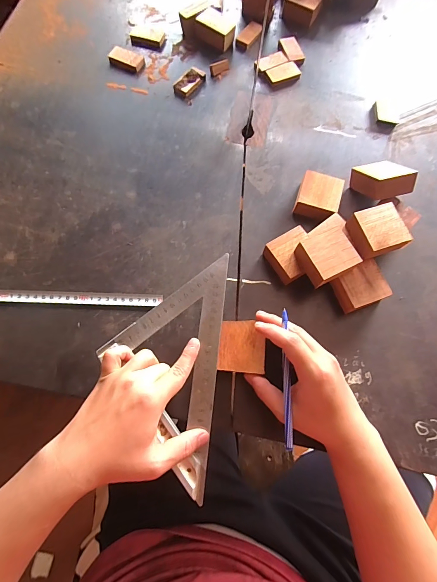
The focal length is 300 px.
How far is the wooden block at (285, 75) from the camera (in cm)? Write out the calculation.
Edge pixels: (267, 80), (299, 68)
Physical span across the view ≈ 5.7 cm
Apparent span = √((299 − 267)² + (80 − 68)²) = 34 px
Distance = focal length × physical span / apparent span = 300 × 5.7 / 34 = 50.3 cm
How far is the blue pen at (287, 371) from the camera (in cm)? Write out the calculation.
Edge pixels: (284, 308), (289, 452)
Physical span across the view ≈ 15.1 cm
Apparent span = √((289 − 284)² + (452 − 308)²) = 144 px
Distance = focal length × physical span / apparent span = 300 × 15.1 / 144 = 31.5 cm
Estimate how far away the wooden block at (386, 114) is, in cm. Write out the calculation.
Edge pixels: (386, 100), (386, 124)
Physical span across the view ≈ 3.9 cm
Apparent span = 124 − 100 = 24 px
Distance = focal length × physical span / apparent span = 300 × 3.9 / 24 = 48.8 cm
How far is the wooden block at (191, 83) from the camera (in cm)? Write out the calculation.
Edge pixels: (201, 70), (176, 96)
Physical span across the view ≈ 5.9 cm
Apparent span = √((201 − 176)² + (96 − 70)²) = 36 px
Distance = focal length × physical span / apparent span = 300 × 5.9 / 36 = 49.2 cm
